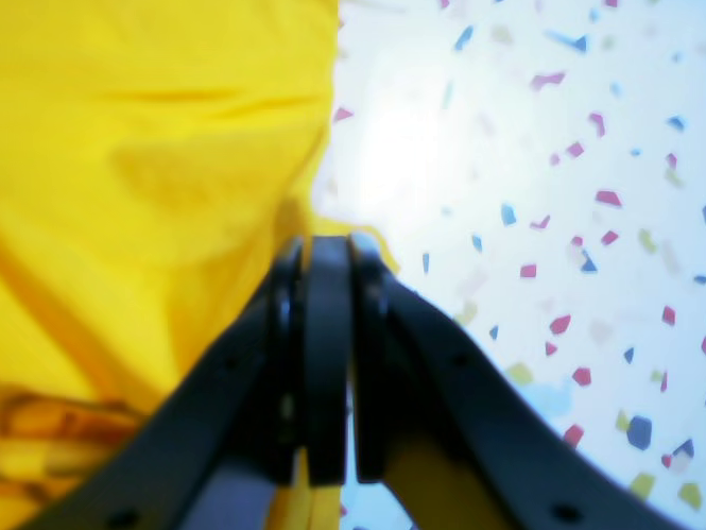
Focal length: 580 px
Looking through the camera, the surface at (671, 431) is about 26 centimeters away.
Relative to the camera, the surface at (544, 207) sits at a depth of 26 centimeters.
From the surface at (666, 302) to the surface at (558, 185) it is 7 centimeters.
